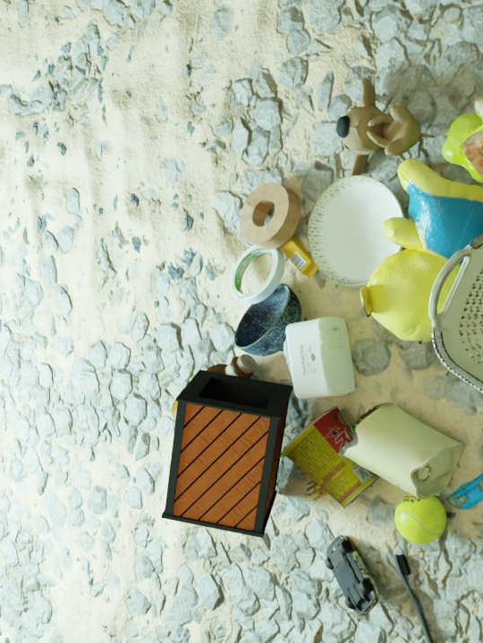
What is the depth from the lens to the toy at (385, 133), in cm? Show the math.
Opposite edges: (362, 78), (399, 155)
Real span across the view ~ 10.9 cm
Span in the image = sqrt((399 - 362)**2 + (155 - 78)**2) = 85 px
Focal length ~ 820 px
Distance from the camera = focal length * real span / span in the image = 820 * 10.9 / 85 = 105.2 cm
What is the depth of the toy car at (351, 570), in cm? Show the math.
Opposite edges: (333, 540), (368, 610)
Real span across the view ~ 10.8 cm
Span in the image = sqrt((368 - 333)**2 + (610 - 540)**2) = 78 px
Distance from the camera = focal length * real span / span in the image = 820 * 10.8 / 78 = 113.5 cm
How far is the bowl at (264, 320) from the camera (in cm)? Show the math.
Opposite edges: (290, 288), (248, 354)
Real span across the view ~ 11.3 cm
Span in the image = sqrt((290 - 248)**2 + (354 - 288)**2) = 78 px
Distance from the camera = focal length * real span / span in the image = 820 * 11.3 / 78 = 118.8 cm
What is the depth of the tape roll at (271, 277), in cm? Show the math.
Opposite edges: (254, 245), (254, 304)
Real span across the view ~ 8.6 cm
Span in the image = 304 - 245 = 59 px
Distance from the camera = focal length * real span / span in the image = 820 * 8.6 / 59 = 119.5 cm
